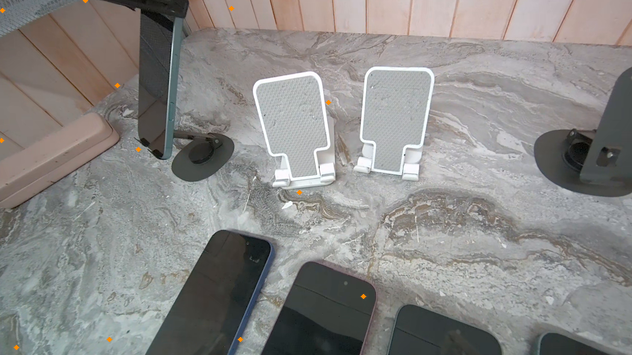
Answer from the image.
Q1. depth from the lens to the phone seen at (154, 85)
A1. 10.3 inches

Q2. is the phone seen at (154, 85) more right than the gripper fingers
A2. no

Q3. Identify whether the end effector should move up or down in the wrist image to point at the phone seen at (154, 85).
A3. up

